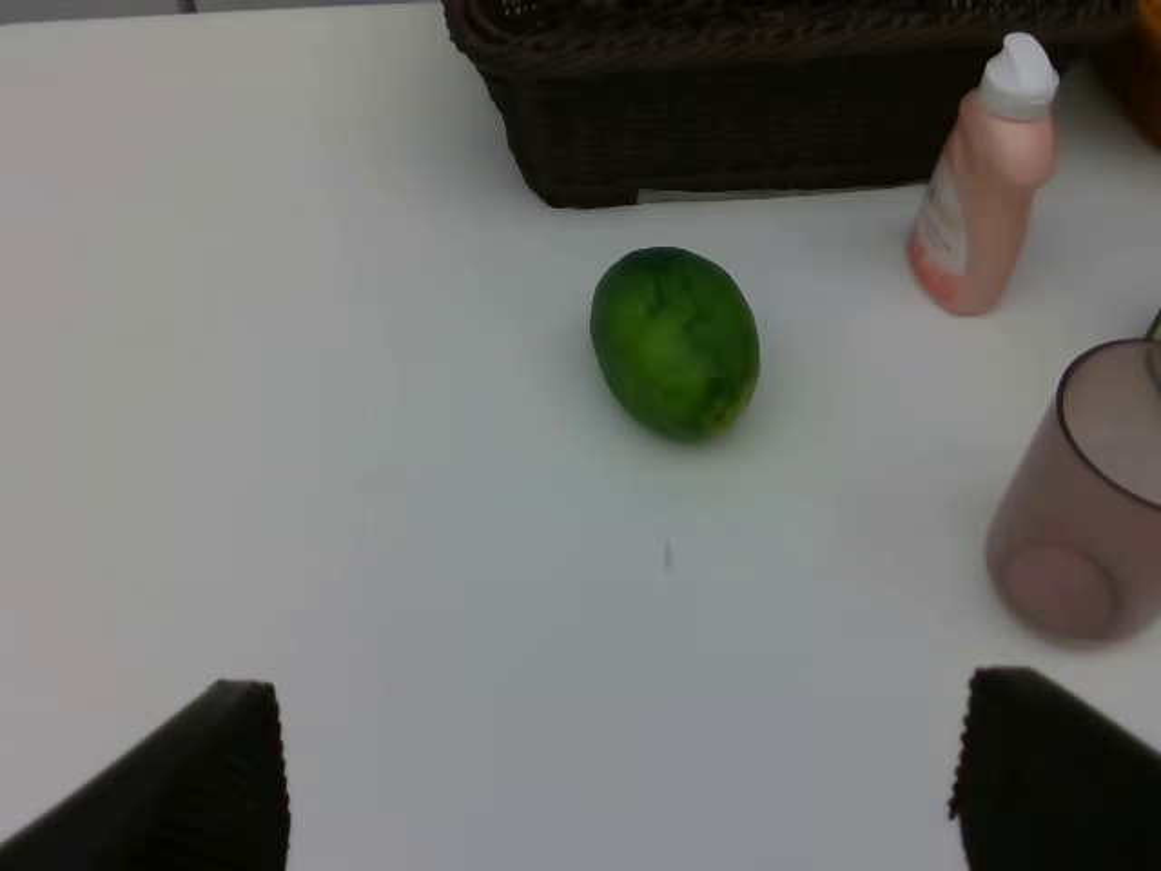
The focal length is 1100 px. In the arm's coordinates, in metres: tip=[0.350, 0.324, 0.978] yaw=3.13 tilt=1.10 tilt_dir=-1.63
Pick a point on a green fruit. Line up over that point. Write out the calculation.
Green fruit: pixel (675, 343)
Where the gripper would land: below the picture
Error right in the picture ≈ 0.047 m
Error up in the picture ≈ 0.242 m
Picture right, in the arm's axes = (cos(yaw), sin(yaw)) = (cos(3.13), sin(3.13)) = (-1.000, 0.012)
Picture up, in the arm's axes = (-sin(yaw), cos(yaw)) = (-0.012, -1.000)
Move = error right × picture right + error up × picture up = 0.047 × (-1.000, 0.012) + 0.242 × (-0.012, -1.000) = (-0.050, -0.241) m
Target = tip + move = (0.350, 0.324) + (-0.050, -0.241) = (0.300, 0.083) m
Distance to move = √((-0.050)² + (-0.241)²) = 0.246 m
Lined up to begin with (within 0.02 m)? 0.246 ≥ 0.02, so no
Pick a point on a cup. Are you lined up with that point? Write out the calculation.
Cup: pixel (1089, 510)
Where the gripper would land: below the picture
Error right in the picture ≈ 0.162 m
Error up in the picture ≈ 0.142 m
Picture right, in the arm's axes = (cos(yaw), sin(yaw)) = (cos(3.13), sin(3.13)) = (-1.000, 0.012)
Picture up, in the arm's axes = (-sin(yaw), cos(yaw)) = (-0.012, -1.000)
Move = error right × picture right + error up × picture up = 0.162 × (-1.000, 0.012) + 0.142 × (-0.012, -1.000) = (-0.164, -0.140) m
Target = tip + move = (0.350, 0.324) + (-0.164, -0.140) = (0.186, 0.184) m
Distance to move = √((-0.164)² + (-0.140)²) = 0.216 m
Lined up (within 0.02 m)? 0.216 ≥ 0.02, so no
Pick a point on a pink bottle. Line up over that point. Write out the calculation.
Pink bottle: pixel (980, 202)
Where the gripper would land: below the picture
Error right in the picture ≈ 0.171 m
Error up in the picture ≈ 0.302 m
Picture right, in the arm's axes = (cos(yaw), sin(yaw)) = (cos(3.13), sin(3.13)) = (-1.000, 0.012)
Picture up, in the arm's axes = (-sin(yaw), cos(yaw)) = (-0.012, -1.000)
Move = error right × picture right + error up × picture up = 0.171 × (-1.000, 0.012) + 0.302 × (-0.012, -1.000) = (-0.175, -0.300) m
Target = tip + move = (0.350, 0.324) + (-0.175, -0.300) = (0.175, 0.024) m
Distance to move = √((-0.175)² + (-0.300)²) = 0.347 m
Lined up to begin with (within 0.02 m)? 0.347 ≥ 0.02, so no
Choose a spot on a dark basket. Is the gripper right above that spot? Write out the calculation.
Dark basket: pixel (762, 127)
Where the gripper would land: below the picture
Error right in the picture ≈ 0.093 m
Error up in the picture ≈ 0.369 m
Picture right, in the arm's axes = (cos(yaw), sin(yaw)) = (cos(3.13), sin(3.13)) = (-1.000, 0.012)
Picture up, in the arm's axes = (-sin(yaw), cos(yaw)) = (-0.012, -1.000)
Move = error right × picture right + error up × picture up = 0.093 × (-1.000, 0.012) + 0.369 × (-0.012, -1.000) = (-0.097, -0.368) m
Target = tip + move = (0.350, 0.324) + (-0.097, -0.368) = (0.253, -0.044) m
Distance to move = √((-0.097)² + (-0.368)²) = 0.381 m
Lined up (within 0.02 m)? 0.381 ≥ 0.02, so no
